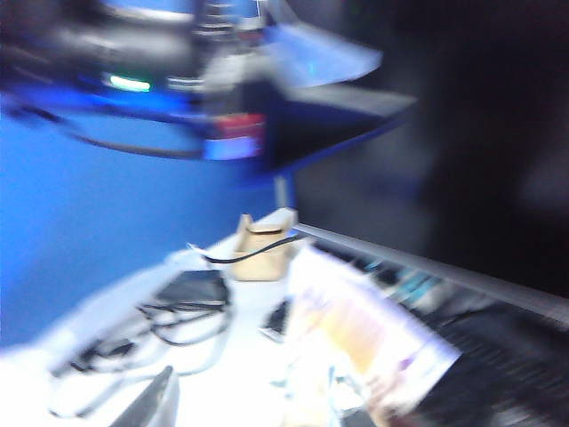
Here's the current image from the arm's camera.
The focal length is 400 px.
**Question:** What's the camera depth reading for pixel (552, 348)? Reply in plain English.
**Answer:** Somewhere near 0.453 meters.

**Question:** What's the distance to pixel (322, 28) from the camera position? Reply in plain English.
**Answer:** About 0.386 meters from the camera.

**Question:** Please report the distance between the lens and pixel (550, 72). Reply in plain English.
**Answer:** 0.303 meters from the camera.

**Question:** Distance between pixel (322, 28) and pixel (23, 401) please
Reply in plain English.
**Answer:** Around 0.559 meters, point to point.

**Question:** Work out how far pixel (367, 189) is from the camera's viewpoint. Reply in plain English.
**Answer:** Around 0.448 meters.

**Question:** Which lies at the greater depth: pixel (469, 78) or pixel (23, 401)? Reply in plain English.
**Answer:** Pixel (23, 401) lies farther out.

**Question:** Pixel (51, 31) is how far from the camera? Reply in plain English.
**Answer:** Roughly 0.178 meters from the viewpoint.

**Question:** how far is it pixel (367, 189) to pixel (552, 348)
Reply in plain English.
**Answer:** Just about 0.273 meters.

